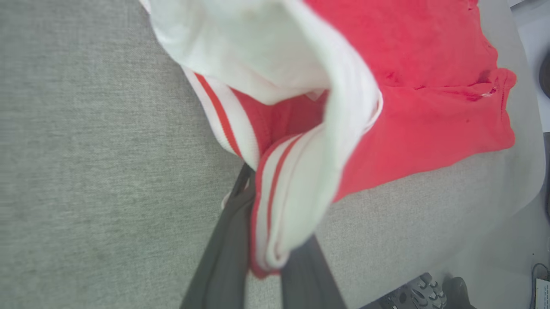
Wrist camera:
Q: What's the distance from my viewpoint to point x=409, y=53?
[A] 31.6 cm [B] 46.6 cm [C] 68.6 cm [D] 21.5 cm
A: [D]
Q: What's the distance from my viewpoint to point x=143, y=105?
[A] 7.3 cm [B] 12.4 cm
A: [B]
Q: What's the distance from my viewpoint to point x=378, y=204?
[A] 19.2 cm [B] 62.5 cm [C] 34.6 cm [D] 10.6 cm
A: [A]
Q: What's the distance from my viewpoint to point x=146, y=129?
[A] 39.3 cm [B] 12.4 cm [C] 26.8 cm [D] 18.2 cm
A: [B]
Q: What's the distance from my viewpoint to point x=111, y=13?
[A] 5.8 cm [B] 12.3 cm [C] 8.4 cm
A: [B]
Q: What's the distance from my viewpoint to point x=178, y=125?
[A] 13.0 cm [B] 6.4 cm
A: [A]
